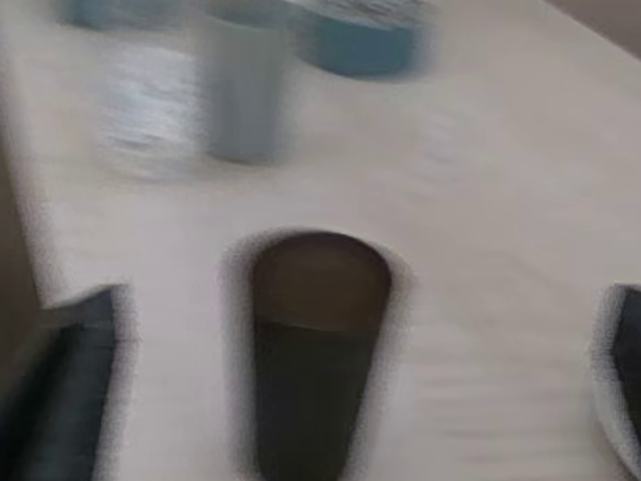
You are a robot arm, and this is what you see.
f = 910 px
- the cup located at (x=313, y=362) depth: 39.5 cm
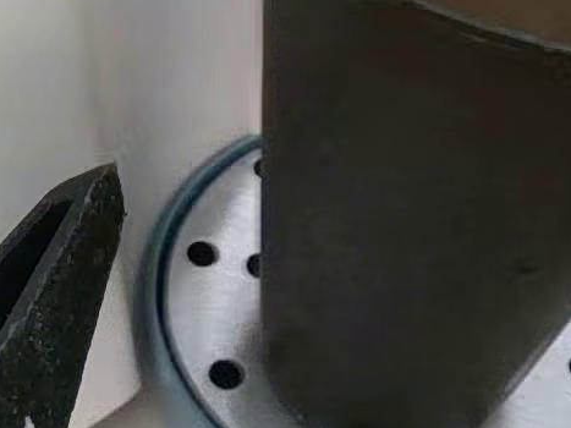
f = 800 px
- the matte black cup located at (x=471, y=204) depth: 10.6 cm
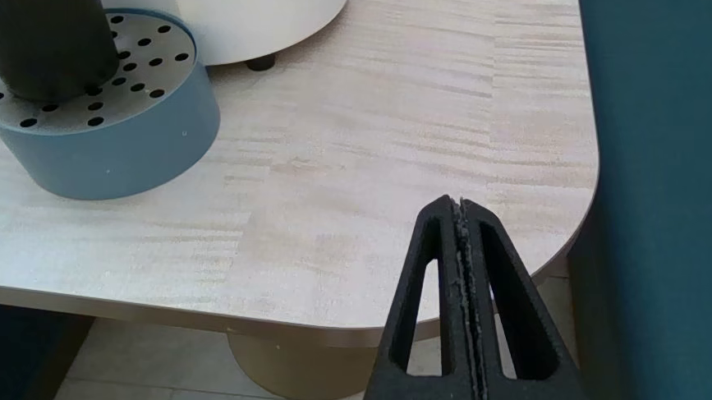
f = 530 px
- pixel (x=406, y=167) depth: 31.9 cm
